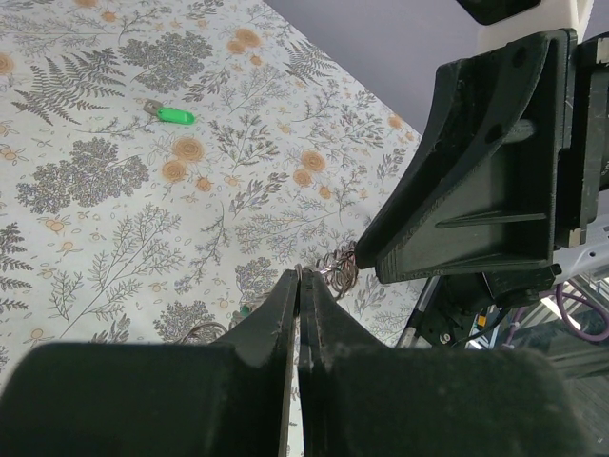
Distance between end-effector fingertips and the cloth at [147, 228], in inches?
12.4 in.
